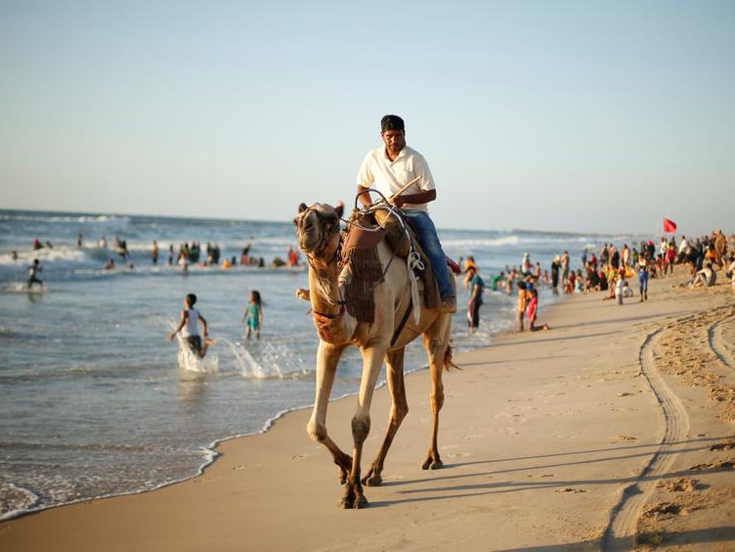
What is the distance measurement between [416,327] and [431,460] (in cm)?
145

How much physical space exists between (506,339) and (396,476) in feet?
46.8

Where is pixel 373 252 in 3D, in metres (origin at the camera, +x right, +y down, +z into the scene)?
(0.06, -0.21, 6.25)

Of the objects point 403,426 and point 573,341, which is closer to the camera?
point 403,426

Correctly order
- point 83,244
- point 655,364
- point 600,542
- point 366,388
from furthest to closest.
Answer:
point 83,244
point 655,364
point 366,388
point 600,542

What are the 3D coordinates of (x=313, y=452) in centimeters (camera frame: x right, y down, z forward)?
(-66, 215, 882)

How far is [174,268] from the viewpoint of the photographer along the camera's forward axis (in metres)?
52.9

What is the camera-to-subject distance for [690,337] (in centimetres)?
1519

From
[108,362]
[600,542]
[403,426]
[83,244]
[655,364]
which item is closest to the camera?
[600,542]

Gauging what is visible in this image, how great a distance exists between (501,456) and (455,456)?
0.52 meters

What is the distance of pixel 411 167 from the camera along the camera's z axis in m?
7.20

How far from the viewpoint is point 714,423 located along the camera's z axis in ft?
25.4

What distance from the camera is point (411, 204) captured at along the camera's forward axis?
24.2ft

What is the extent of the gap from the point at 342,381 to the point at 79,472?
6962 millimetres

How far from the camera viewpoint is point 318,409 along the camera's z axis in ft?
20.2

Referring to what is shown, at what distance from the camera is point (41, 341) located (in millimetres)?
19084

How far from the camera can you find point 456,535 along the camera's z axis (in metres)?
5.35

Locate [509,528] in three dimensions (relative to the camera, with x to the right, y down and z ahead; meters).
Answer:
(1.07, 1.89, 5.40)

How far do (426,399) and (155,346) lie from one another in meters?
9.40

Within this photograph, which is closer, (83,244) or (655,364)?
(655,364)

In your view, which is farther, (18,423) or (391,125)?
(18,423)

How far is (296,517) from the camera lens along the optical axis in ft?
20.2

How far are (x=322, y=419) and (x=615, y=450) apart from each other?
10.3ft
